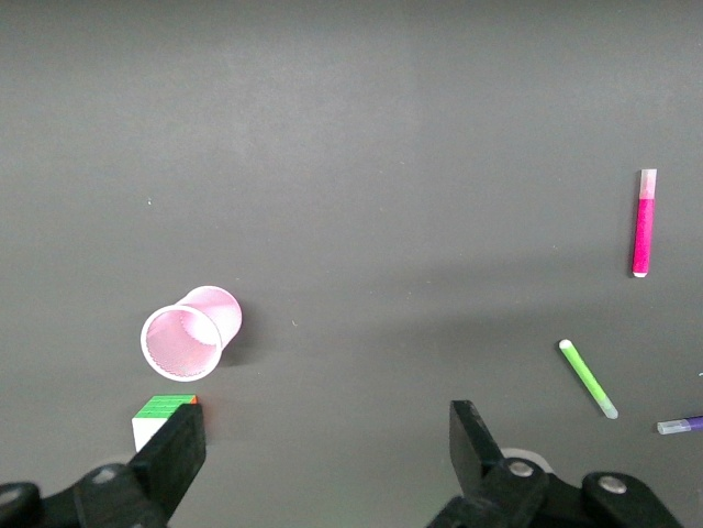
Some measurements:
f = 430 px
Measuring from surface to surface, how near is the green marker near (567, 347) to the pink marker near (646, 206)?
4.5 in
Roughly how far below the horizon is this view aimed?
78°
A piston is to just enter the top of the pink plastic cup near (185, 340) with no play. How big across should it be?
3.2 in
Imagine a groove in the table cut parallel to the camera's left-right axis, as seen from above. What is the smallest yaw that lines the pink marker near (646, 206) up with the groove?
88°
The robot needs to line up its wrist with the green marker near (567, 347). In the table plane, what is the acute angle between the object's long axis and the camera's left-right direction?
53°
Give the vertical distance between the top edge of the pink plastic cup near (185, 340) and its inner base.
3.5 in
